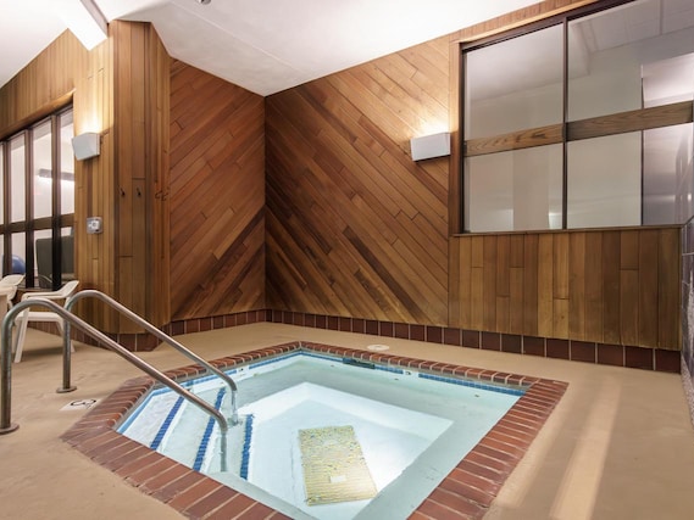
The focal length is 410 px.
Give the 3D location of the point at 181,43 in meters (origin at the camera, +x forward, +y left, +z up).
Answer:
(3.94, 1.62, 2.12)

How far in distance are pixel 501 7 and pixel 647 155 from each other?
264cm

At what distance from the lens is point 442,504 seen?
1.35m

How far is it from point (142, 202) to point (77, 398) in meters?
1.83

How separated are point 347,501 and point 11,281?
4.74 metres

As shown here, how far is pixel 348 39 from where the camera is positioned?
400cm

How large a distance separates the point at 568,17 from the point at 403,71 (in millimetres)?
1468

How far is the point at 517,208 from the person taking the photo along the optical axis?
6.16 metres

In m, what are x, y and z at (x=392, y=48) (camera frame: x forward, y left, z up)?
(4.17, -0.45, 2.15)

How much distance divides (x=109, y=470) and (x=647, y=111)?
13.2 feet

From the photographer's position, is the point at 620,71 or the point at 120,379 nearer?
the point at 120,379

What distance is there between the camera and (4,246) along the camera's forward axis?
576 cm

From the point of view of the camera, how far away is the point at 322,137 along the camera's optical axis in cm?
477

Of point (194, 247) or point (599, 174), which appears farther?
point (599, 174)

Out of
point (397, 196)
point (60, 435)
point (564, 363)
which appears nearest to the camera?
point (60, 435)

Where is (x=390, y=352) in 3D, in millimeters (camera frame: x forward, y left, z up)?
(3579, -379, -807)

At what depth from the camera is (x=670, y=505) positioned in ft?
4.58

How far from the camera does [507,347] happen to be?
3655mm

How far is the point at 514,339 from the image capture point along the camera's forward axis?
11.9ft

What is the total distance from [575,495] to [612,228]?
7.82 feet

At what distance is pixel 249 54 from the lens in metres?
4.22

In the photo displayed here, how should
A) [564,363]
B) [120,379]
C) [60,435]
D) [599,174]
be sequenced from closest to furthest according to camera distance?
[60,435] < [120,379] < [564,363] < [599,174]

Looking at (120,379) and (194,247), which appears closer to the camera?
(120,379)
